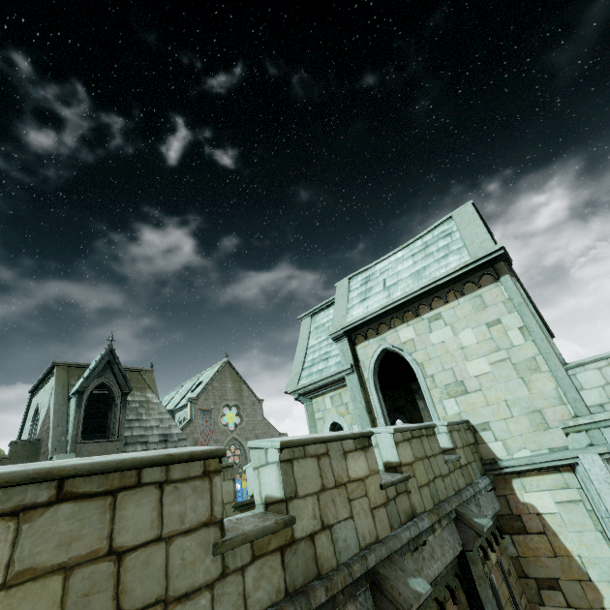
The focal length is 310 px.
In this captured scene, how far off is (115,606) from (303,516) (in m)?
2.02

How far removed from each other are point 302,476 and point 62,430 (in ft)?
62.5

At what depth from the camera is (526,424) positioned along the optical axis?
8.50 meters

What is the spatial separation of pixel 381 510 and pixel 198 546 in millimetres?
3051

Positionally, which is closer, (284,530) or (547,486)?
(284,530)

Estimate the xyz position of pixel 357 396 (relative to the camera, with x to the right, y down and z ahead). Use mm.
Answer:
(2022, 3522, 11786)

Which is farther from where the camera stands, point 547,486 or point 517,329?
point 517,329

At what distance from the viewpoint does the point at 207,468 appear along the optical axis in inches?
122

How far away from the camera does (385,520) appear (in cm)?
469

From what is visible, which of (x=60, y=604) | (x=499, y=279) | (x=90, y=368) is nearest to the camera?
(x=60, y=604)

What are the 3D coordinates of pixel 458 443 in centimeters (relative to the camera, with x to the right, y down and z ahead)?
(403, 367, 810)

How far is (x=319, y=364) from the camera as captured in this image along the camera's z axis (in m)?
14.0

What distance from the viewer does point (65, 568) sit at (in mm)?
2116

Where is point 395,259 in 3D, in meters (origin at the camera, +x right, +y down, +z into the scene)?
(3.85, -1.87, 13.12)

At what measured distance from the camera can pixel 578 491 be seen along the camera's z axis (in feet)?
24.7

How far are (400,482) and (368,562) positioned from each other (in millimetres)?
1714

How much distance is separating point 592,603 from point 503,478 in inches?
106

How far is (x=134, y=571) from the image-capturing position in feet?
7.71

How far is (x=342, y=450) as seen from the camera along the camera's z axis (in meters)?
4.67

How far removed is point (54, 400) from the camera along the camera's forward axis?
17.9 meters

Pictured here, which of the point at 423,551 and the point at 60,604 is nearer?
the point at 60,604

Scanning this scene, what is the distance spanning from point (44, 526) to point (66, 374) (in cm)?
2198

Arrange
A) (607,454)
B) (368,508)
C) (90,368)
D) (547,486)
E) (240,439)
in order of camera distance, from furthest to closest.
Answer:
1. (240,439)
2. (90,368)
3. (547,486)
4. (607,454)
5. (368,508)
